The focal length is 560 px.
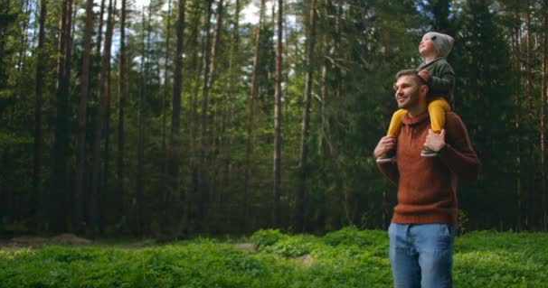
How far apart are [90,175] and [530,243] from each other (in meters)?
21.7

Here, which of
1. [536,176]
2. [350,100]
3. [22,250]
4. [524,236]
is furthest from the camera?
[536,176]

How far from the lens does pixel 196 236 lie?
2327 centimetres

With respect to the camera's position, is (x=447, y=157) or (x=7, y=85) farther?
(x=7, y=85)

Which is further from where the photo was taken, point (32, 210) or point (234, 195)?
point (234, 195)

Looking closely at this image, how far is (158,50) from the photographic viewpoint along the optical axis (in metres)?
36.8

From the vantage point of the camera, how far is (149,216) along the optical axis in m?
30.6

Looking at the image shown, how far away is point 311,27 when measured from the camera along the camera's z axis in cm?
2375

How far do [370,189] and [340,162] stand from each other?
1642mm

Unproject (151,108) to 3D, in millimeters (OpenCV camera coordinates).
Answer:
(-8331, -2398, 37998)

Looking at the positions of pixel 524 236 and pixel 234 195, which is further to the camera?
pixel 234 195

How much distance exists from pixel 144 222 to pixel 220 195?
4.40 m

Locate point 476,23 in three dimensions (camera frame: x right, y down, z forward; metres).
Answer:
(9.00, -5.35, 24.87)

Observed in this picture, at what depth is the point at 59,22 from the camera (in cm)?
2676

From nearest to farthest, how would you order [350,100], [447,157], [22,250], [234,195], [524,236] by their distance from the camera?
[447,157] → [22,250] → [524,236] → [350,100] → [234,195]

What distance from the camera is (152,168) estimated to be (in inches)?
1253

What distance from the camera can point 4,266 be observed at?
8.39 meters

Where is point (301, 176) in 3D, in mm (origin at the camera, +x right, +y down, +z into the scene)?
(1172, 1383, 23751)

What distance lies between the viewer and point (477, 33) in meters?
25.2

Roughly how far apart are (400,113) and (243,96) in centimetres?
3512

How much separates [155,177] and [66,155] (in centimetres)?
616

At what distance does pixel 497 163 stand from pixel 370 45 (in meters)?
7.26

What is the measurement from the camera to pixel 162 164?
30079mm
